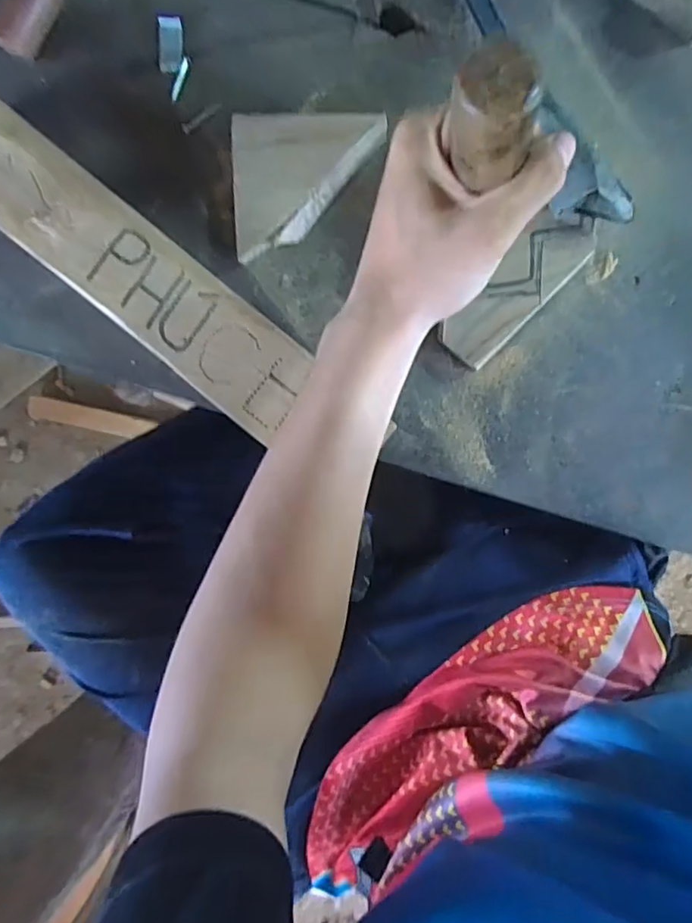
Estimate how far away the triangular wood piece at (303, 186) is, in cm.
43.3
